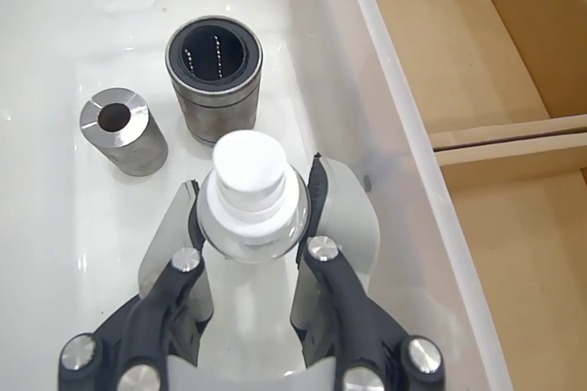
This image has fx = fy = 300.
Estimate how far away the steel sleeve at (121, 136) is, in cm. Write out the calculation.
Actual size ≈ 3.6 cm
Opposite edges: (105, 155), (148, 107)
Apparent size = √((148 - 105)² + (155 - 107)²) = 64 px
Distance from the camera = focal length · actual size / apparent size = 300 · 3.6 / 64 = 16.9 cm
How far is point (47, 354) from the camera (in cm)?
15.4
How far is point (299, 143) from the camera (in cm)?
22.1
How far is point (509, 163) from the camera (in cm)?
16.8
